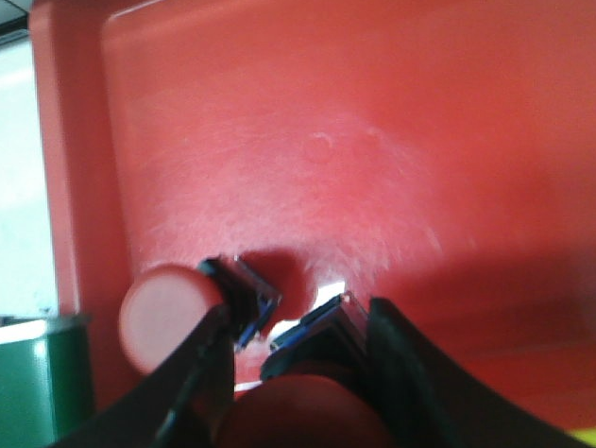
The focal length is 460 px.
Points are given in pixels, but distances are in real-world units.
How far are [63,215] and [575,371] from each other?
24.3cm

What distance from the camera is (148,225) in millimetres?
256

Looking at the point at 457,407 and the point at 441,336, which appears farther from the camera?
the point at 441,336

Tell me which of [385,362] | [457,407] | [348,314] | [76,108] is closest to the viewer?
[457,407]

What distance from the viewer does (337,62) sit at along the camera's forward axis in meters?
0.24

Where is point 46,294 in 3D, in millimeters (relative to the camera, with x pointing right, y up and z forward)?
(-143, -40, 268)

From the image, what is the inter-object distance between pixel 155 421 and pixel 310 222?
0.17 m

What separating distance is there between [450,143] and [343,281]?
0.274 ft

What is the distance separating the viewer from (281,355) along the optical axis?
0.13 meters

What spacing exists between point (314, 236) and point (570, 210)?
0.12m

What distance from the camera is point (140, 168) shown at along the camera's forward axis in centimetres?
26.1

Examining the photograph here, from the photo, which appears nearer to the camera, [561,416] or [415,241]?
[561,416]

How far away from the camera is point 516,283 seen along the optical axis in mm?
210

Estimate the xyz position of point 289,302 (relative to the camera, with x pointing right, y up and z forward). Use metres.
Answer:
(-0.004, -0.039, 0.232)

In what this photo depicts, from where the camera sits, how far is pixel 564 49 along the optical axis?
0.21 meters

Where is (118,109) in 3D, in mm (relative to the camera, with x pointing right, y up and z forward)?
(-103, 66, 267)

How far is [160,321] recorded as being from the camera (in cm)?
16.5

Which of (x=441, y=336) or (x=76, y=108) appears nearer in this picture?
(x=441, y=336)

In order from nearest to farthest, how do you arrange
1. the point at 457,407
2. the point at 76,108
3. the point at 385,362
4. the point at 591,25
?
the point at 457,407, the point at 385,362, the point at 591,25, the point at 76,108

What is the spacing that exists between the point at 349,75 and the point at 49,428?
0.20 m

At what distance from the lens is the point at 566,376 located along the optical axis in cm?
19.3

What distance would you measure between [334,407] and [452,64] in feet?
0.63

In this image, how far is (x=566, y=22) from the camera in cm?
21.3
